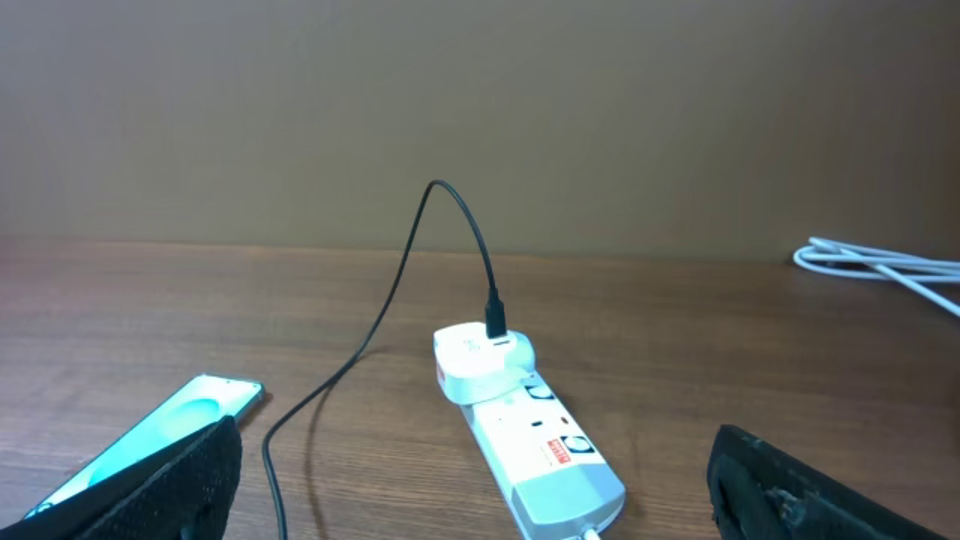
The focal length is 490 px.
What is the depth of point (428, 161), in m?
0.611
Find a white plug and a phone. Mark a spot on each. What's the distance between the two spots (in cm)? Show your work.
White plug: at (485, 365), depth ≈ 34.0 cm
Phone: at (212, 398), depth ≈ 37.9 cm
Gap in the image plane ≈ 21.6 cm
Depth gap = 37.9 - 34.0 = 3.9 cm
Distance = √(gap in the image plane² + depth gap²) = √(21.6² + 3.9²) = 21.9 cm
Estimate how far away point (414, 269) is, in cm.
60.9
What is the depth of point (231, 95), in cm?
60.2
